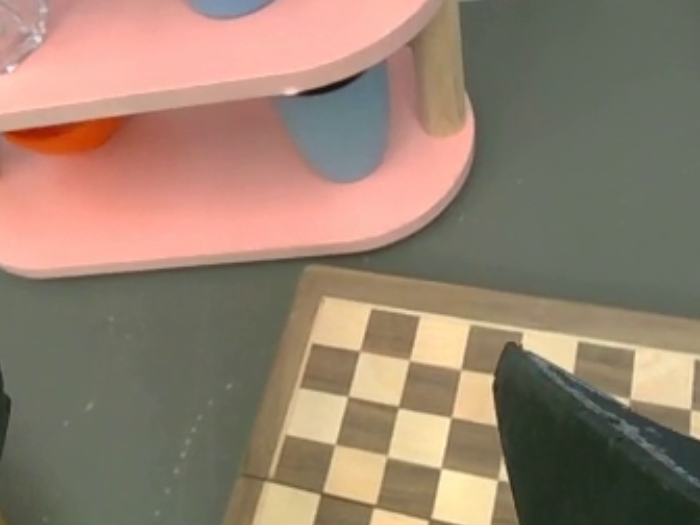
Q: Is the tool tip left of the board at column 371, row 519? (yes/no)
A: yes
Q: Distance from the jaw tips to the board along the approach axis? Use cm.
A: In the gripper's forward direction, the gap from the tips to the board measures 9.5 cm.
